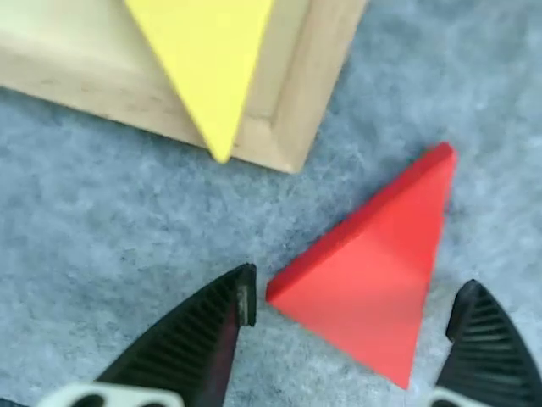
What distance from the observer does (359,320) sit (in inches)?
4.45

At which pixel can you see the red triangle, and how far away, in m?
(373, 280), 0.108 m

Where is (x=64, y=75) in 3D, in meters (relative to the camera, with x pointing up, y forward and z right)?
(0.028, 0.083, -0.047)

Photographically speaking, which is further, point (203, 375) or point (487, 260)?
point (487, 260)

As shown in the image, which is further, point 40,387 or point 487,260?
point 40,387

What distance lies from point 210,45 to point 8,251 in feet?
0.33

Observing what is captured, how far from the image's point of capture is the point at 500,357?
81 millimetres

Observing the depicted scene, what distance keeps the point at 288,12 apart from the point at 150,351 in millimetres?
77

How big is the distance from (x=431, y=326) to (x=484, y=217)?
0.150 feet

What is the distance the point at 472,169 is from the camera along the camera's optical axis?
0.10m

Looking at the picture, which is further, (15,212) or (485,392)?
(15,212)

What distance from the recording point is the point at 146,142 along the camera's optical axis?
10.0 centimetres

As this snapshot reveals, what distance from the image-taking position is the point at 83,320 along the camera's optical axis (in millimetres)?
138

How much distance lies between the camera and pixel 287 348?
140 mm

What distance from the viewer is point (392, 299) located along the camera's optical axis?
110 millimetres

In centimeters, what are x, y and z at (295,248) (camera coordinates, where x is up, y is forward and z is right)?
(-1.3, 11.6, 0.4)

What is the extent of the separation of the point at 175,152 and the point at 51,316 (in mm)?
85

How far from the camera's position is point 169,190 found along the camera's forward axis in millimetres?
107
